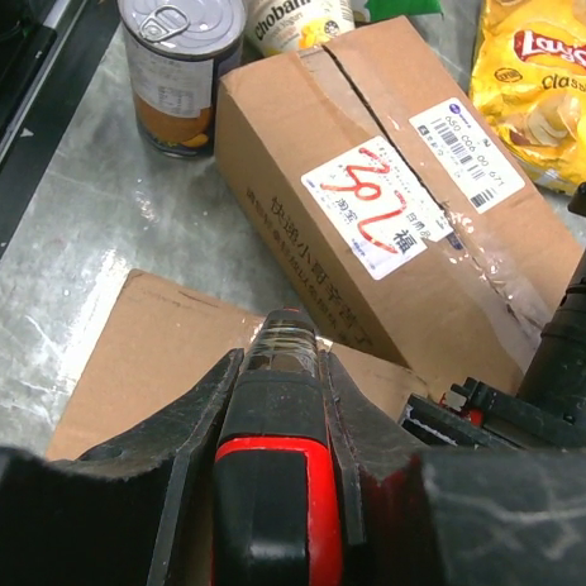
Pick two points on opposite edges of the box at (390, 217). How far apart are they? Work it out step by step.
True size ≈ 16.6 cm
Opposite edges: (296, 288), (496, 138)
Size in the image = sqrt((496 - 296)^2 + (288 - 138)^2) = 250 px
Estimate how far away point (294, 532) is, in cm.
7.0
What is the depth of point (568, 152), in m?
0.42
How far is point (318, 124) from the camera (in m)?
0.30
